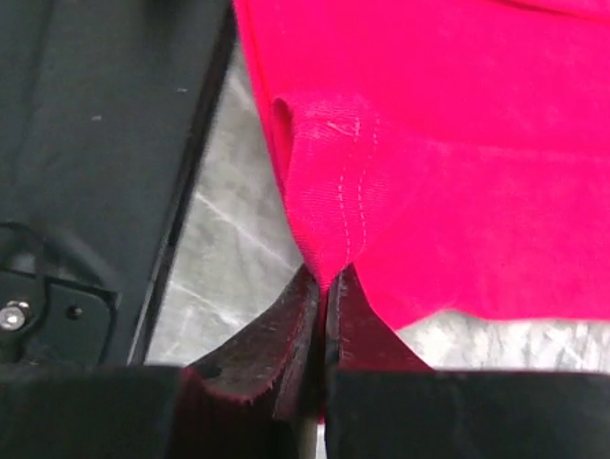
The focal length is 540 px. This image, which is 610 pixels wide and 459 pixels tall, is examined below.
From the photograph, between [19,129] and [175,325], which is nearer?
[19,129]

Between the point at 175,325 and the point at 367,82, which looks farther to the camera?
the point at 175,325

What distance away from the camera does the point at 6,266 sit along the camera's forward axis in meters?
0.233

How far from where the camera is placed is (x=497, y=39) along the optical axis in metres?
0.229

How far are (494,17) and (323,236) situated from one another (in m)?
0.145

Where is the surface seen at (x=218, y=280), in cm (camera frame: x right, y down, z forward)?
(-3.8, 2.2, 24.6)

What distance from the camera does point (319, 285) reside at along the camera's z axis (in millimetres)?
122

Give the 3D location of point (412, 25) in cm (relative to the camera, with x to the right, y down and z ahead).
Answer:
(4.6, -8.8, 22.6)

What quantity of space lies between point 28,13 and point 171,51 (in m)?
0.057

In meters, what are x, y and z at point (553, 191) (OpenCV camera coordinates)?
(0.114, -0.018, 0.239)

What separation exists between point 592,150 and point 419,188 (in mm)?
86

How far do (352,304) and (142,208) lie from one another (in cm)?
15.3

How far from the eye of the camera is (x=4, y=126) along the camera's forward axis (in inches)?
8.88

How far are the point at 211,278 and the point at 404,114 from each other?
0.367ft

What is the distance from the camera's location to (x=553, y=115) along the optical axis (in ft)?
0.769

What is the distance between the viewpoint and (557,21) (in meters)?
0.229

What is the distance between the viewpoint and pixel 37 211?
23.3 cm

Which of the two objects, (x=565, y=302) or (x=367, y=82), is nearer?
(x=367, y=82)

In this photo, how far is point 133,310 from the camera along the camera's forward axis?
244 millimetres

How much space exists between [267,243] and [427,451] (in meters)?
0.215

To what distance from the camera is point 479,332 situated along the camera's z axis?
259mm
